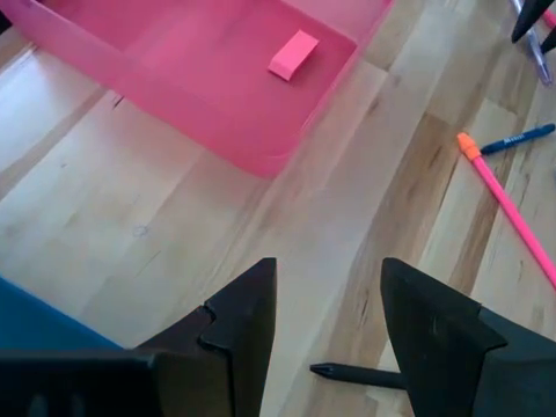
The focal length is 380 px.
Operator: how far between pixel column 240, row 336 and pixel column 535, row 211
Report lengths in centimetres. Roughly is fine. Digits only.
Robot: 32
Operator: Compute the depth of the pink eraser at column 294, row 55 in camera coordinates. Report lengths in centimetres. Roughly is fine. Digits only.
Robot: 32
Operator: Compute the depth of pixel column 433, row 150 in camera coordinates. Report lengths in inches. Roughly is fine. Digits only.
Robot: 12
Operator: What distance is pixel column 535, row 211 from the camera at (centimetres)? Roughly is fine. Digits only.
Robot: 30
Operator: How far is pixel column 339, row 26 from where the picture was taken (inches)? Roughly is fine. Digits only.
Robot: 14
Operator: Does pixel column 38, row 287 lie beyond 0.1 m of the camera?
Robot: yes
